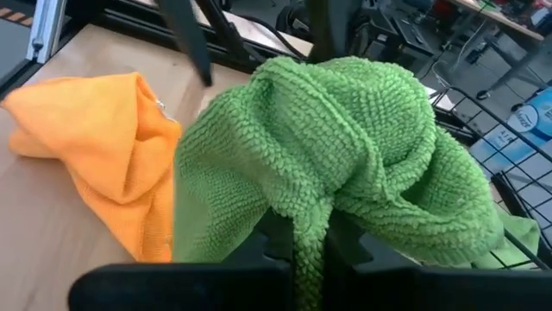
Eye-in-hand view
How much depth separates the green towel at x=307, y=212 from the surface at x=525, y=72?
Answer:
2.889 m
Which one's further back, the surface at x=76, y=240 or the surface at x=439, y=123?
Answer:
the surface at x=439, y=123
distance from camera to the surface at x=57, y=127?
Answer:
0.233 m
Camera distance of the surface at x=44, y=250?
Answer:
0.216 m
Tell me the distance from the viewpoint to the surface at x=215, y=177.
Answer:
0.107 m
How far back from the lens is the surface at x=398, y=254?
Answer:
0.063 m
